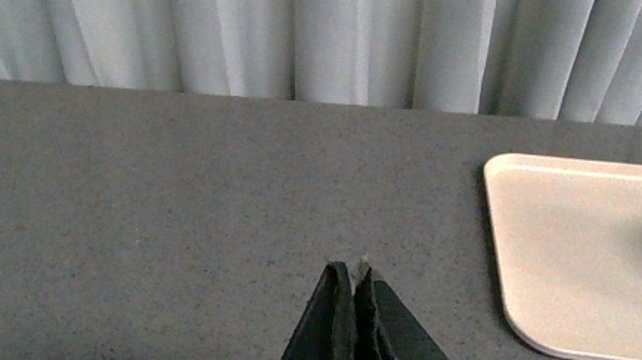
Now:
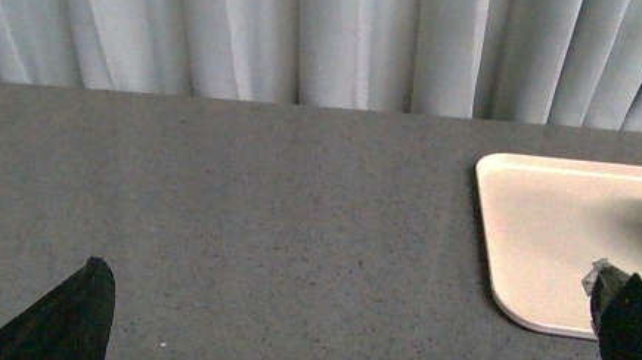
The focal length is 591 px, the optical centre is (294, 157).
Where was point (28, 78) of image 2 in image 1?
[8, 74]
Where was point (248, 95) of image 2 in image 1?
[240, 89]
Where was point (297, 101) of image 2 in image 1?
[292, 95]
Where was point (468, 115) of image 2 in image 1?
[474, 111]
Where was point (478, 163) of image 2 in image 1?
[487, 164]
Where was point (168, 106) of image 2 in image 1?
[156, 104]
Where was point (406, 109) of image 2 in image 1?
[408, 105]
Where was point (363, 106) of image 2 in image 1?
[363, 102]
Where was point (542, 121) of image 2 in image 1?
[553, 117]
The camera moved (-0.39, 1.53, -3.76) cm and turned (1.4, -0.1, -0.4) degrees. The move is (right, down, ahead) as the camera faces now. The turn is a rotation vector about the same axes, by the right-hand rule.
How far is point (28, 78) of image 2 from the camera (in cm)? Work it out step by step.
Same point in image 1: (8, 74)
Lens distortion: small
With the camera's turn undone = (8, 74) rotated by (-1.4, 0.1, 0.4) degrees = (11, 87)
Parallax in x = 11 − 28 = -17 px
Pixels from centre = 11 − 294 = -283 px
Depth = (focal length × move right − pixels from centre × move ahead) / parallax = (591 × (-0.39) − (-283) × (-3.76)) / (-17) = (-230.49 − 1064.08) / (-17) = -1294.57 / (-17) = 76.2 cm
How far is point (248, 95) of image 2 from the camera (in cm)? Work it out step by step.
Same point in image 1: (240, 89)
Lens distortion: small
With the camera's turn undone = (240, 89) rotated by (-1.4, 0.1, 0.4) degrees = (242, 103)
Parallax in y = 103 − 95 = 8 px, too small to triangulate
Depth ≈ 71.4 cm
